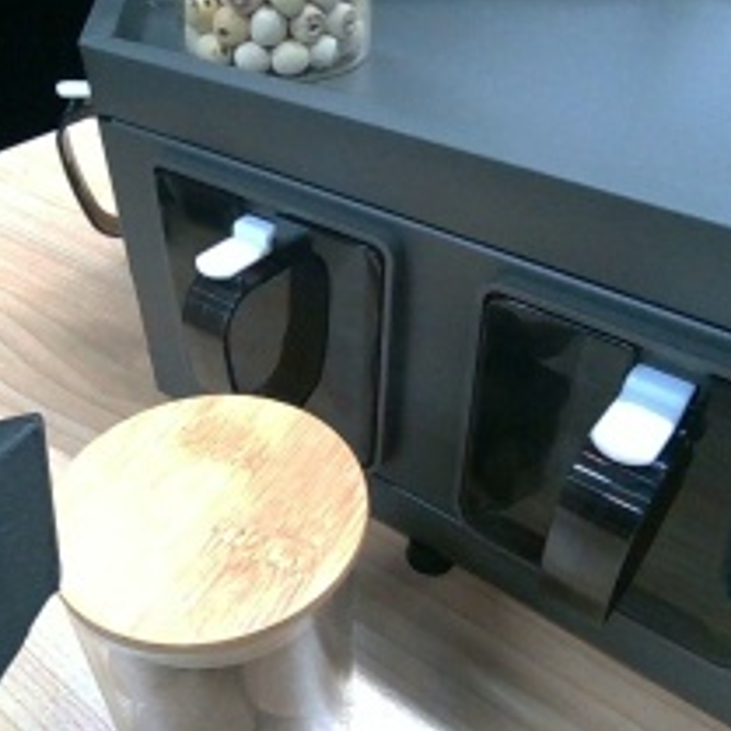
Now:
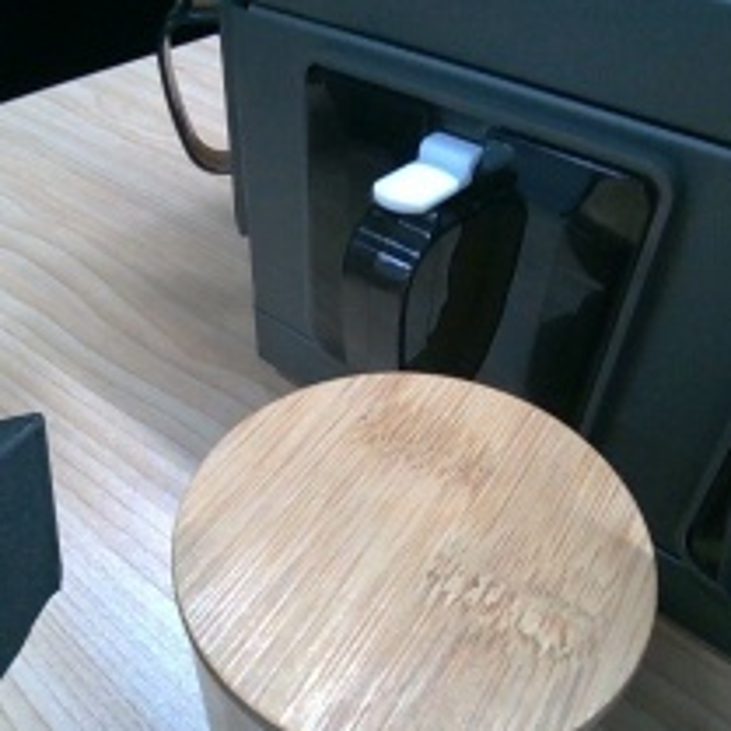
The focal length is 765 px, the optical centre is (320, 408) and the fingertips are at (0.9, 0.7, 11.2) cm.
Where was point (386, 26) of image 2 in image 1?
[203, 137]
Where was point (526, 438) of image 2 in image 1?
[296, 435]
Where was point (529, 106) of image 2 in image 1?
[299, 196]
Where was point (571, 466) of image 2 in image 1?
[325, 452]
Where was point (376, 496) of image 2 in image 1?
[187, 480]
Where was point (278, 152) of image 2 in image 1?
[144, 230]
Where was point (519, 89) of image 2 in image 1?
[291, 183]
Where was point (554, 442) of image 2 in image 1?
[314, 437]
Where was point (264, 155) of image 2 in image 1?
[136, 232]
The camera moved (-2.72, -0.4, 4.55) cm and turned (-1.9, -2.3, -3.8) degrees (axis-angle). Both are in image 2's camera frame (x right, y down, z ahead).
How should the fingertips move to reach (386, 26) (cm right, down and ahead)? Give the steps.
Match in image 1: (203, 137)
Lens distortion: small
Without the rotation = (203, 137) rotated by (1.9, 2.3, 3.8) degrees = (252, 103)
Shift in x = 252 − 386 = -134 px
Pixels from centre = 252 − 320 = -68 px
Depth = (focal length × move right − pixels from centre × move ahead) / shift = (765 × (-2.72) − (-68) × 4.55) / (-134) = (-2080.8 − (-309.4)) / (-134) = -1771.4 / (-134) = 13.2 cm
Right of the camera = (x − centre x) × depth / focal length = (386 − 320) × 13.2 / 765 = 1.1 cm
Down from the camera = (y − centre y) × depth / focal length = (26 − 408) × 13.2 / 765 = -6.6 cm
From the fingertips = (right, down, depth) − fingertips = (1.1, -6.6, 13.2) − (0.9, 0.7, 11.2) = (0.2, -7.3, 2.0) cm
Between the fingers? no
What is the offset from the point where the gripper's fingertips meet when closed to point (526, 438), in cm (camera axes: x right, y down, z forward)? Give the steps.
Match in image 1: (296, 435)
Lens distortion: small
Without the rotation = (296, 435) rotated by (1.9, 2.3, 3.8) degrees = (326, 409)
Shift in x = 326 − 526 = -200 px
Pixels from centre = 326 − 320 = 6 px
Depth = (focal length × move right − pixels from centre × move ahead) / shift = (765 × (-2.72) − 6 × 4.55) / (-200) = (-2080.8 − 27.3) / (-200) = -2108.1 / (-200) = 10.5 cm
Right of the camera = (x − centre x) × depth / focal length = (526 − 320) × 10.5 / 765 = 2.8 cm
Down from the camera = (y − centre y) × depth / focal length = (438 − 408) × 10.5 / 765 = 0.4 cm
From the fingertips = (right, down, depth) − fingertips = (2.8, 0.4, 10.5) − (0.9, 0.7, 11.2) = (1.9, -0.3, -0.7) cm
Between the fingers? yes
